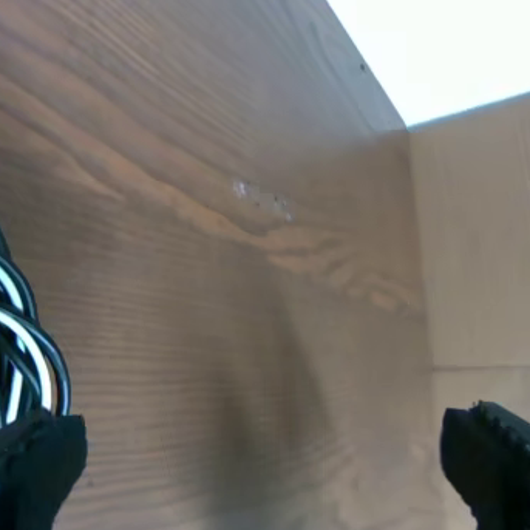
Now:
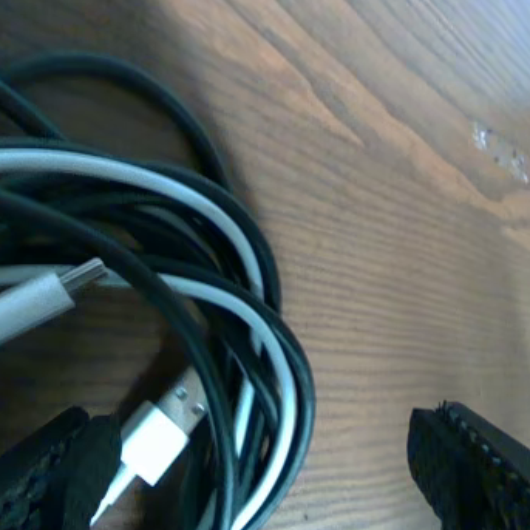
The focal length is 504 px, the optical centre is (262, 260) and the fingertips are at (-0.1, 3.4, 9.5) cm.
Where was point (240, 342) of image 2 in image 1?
[9, 344]
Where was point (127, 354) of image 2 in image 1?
out of view
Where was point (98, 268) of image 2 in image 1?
out of view
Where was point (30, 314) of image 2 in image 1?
out of view
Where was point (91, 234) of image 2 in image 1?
out of view
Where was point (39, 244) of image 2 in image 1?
out of view
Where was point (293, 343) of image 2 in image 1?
[51, 342]
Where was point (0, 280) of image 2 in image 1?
out of view
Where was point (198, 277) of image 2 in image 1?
out of view
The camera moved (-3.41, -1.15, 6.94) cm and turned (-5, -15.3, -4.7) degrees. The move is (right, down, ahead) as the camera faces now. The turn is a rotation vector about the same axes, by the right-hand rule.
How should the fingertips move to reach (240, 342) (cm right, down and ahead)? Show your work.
In image 1: (9, 344)
Lens distortion: small
Without the rotation = (9, 344) rotated by (5, 15.3, 4.7) degrees = (159, 280)
Parallax in x = 159 - 240 = -81 px
Pixels from centre = 159 - 262 = -103 px
Depth = (focal length × move right - pixels from centre × move ahead) / parallax = (504 × (-3.41) - (-103) × 6.94) / (-81) = (-1718.64 - (-714.82)) / (-81) = -1003.82 / (-81) = 12.4 cm
Right of the camera = (x - centre x) × depth / focal length = (240 - 262) × 12.4 / 504 = -0.5 cm
Down from the camera = (y - centre y) × depth / focal length = (342 - 260) × 12.4 / 504 = 2.0 cm
From the fingertips = (right, down, depth) - fingertips = (-0.5, 2.0, 12.4) - (-0.1, 3.4, 9.5) = (-0.4, -1.4, 2.9) cm
Is that point where the fingertips would close? no
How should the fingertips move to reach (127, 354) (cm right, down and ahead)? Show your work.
In image 1: out of view, so can't triangulate
Depth ≈ 11.8 cm
Right of the camera = (x - centre x) × depth / focal length = (127 - 262) × 11.8 / 504 = -3.2 cm
Down from the camera = (y - centre y) × depth / focal length = (354 - 260) × 11.8 / 504 = 2.2 cm
From the fingertips = (right, down, depth) - fingertips = (-3.2, 2.2, 11.8) - (-0.1, 3.4, 9.5) = (-3.1, -1.2, 2.3) cm
Is that point where the fingertips would close? no
